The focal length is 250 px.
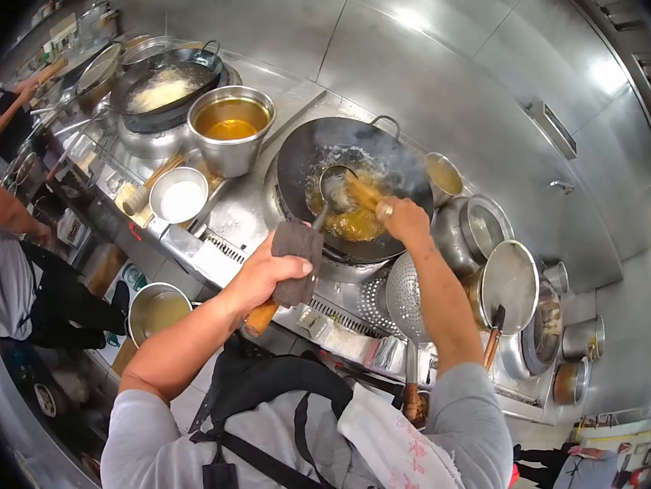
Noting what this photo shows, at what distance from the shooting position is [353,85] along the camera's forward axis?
0.947 m

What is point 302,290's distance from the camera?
0.308 metres

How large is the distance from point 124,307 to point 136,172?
3.175ft

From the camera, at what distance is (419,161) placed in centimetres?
72.0

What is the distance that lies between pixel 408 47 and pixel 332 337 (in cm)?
107.0

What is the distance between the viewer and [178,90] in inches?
25.18

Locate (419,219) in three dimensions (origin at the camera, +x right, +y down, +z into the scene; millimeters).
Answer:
(181, -48, 459)

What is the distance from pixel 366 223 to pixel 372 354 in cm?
35.1

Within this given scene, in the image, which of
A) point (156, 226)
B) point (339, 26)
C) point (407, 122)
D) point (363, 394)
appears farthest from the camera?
point (407, 122)

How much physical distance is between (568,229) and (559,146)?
1.871ft

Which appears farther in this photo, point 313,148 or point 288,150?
point 313,148

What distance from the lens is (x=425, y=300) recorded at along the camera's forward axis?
15.95 inches

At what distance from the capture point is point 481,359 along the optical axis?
0.978ft

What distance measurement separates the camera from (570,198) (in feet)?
2.568

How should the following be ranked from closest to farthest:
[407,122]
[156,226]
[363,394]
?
1. [363,394]
2. [156,226]
3. [407,122]

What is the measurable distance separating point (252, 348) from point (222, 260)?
84.5 cm

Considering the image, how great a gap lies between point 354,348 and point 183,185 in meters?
0.647

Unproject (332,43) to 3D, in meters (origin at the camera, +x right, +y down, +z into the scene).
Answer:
(0.019, -0.846, 0.803)

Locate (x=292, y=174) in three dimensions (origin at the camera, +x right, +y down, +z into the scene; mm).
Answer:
(-87, -185, 637)

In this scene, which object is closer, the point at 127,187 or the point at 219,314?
the point at 219,314

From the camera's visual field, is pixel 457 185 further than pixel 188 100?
Yes

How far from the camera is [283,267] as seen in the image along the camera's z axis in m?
0.289

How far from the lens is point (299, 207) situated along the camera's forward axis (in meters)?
0.621
